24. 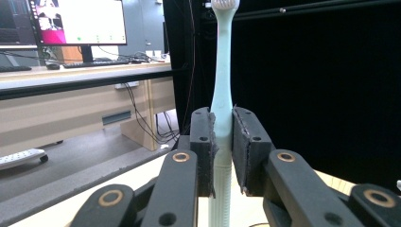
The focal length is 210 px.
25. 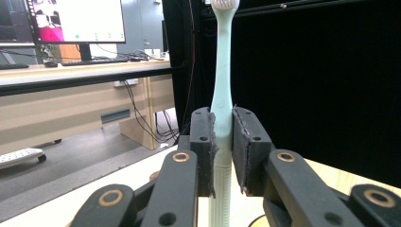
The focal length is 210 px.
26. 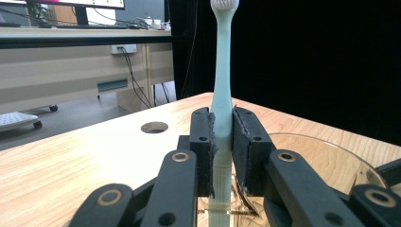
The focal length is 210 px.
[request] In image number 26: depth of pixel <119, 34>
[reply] 1.10 m.
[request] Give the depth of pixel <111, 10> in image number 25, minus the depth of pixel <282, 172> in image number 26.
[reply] 1.45 m.
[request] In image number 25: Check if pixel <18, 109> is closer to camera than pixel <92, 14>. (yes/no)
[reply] Yes.
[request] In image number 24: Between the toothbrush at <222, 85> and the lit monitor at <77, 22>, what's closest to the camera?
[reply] The toothbrush.
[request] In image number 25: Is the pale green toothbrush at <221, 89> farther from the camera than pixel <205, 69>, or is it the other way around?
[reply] Pixel <205, 69>.
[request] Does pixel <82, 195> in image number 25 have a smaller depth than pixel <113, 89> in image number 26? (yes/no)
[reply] Yes.
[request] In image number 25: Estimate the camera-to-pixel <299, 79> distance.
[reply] 0.98 m.
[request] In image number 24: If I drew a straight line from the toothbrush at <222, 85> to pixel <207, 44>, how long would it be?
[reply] 1.29 m.
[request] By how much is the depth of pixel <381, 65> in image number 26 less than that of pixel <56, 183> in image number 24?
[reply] 0.56 m.
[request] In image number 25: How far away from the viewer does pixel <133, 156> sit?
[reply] 1.60 m.
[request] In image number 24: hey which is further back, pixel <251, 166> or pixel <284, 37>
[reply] Pixel <284, 37>.
